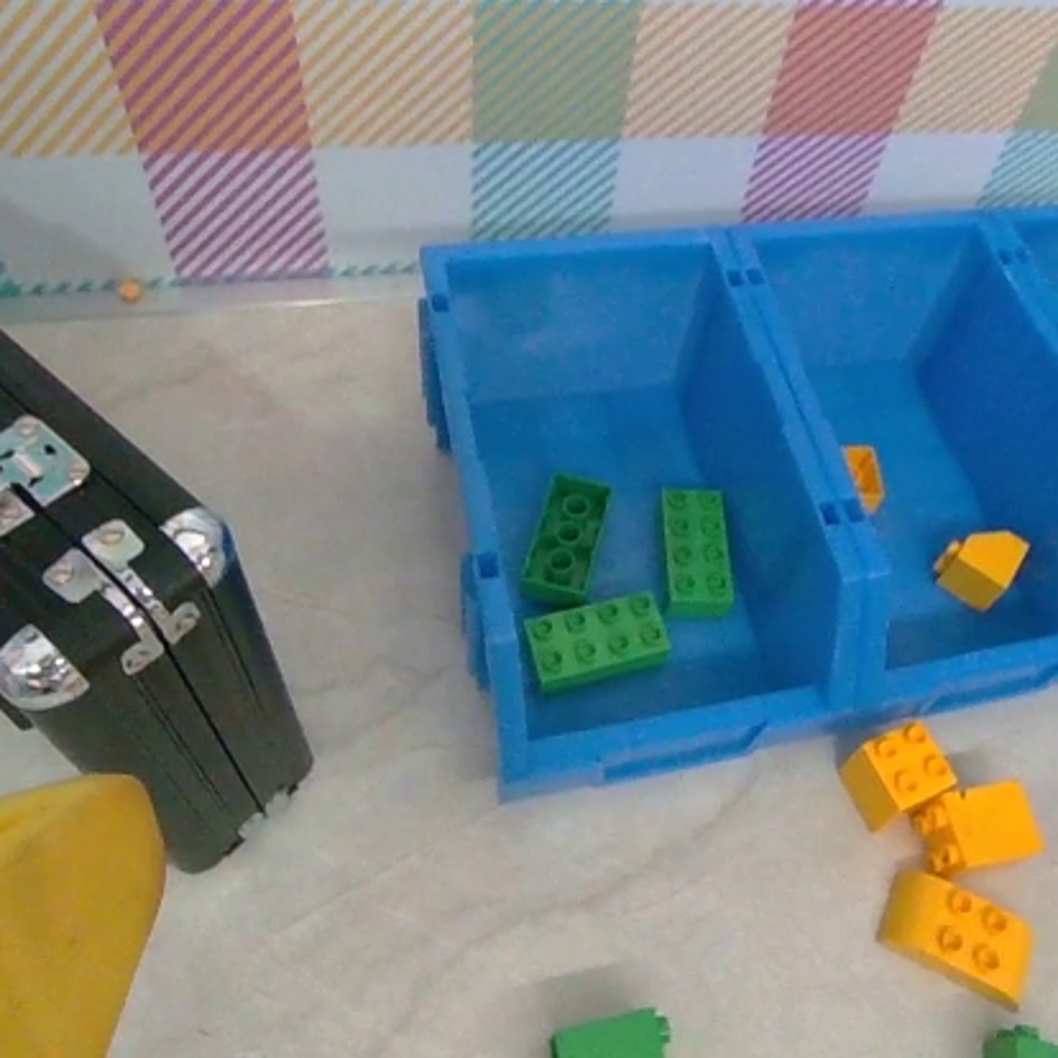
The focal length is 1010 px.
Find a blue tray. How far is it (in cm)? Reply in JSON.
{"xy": [665, 732], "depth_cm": 41.1}
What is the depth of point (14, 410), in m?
0.269
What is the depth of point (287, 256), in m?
0.604
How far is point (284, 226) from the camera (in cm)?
58.4
